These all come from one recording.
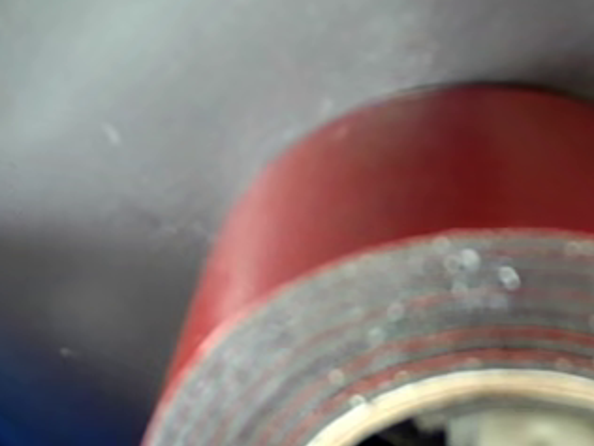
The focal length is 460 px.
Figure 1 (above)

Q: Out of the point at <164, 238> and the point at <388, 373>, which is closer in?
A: The nearer one is the point at <388, 373>.
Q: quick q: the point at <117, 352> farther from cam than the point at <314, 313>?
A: Yep
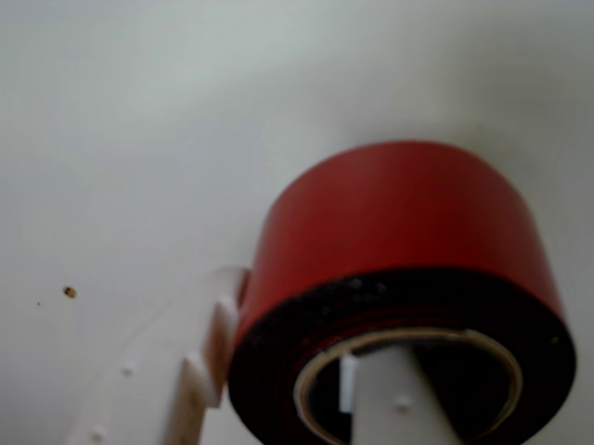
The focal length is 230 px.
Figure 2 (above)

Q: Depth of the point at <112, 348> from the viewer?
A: The depth is 12.2 centimeters.
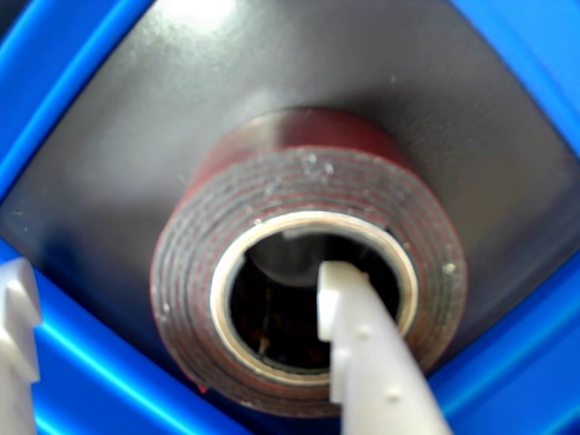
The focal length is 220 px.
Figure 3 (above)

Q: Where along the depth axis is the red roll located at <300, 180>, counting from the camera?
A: 7.8 centimeters from the camera.
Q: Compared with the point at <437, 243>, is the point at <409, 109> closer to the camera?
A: Nope
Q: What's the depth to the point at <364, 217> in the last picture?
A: Depth: 8.1 centimeters.
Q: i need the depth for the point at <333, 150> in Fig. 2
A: Estimated at 9.6 centimeters.
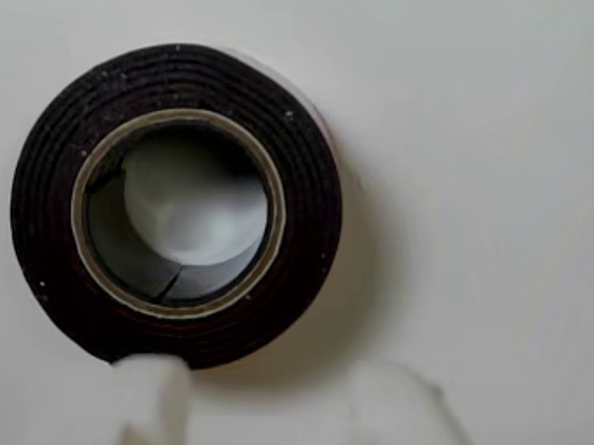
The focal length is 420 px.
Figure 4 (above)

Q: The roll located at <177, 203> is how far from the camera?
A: Estimated at 19.6 centimeters.
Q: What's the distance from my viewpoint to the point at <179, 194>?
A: Looks like 19.6 centimeters.
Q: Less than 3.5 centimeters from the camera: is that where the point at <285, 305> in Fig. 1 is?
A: Nope
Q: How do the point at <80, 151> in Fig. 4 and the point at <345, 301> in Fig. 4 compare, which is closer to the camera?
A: Pretty sure it's the point at <80, 151> in Fig. 4.
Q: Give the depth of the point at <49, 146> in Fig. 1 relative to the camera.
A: The depth is 12.3 centimeters.
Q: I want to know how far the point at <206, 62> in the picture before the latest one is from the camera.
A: Estimated at 10.8 centimeters.
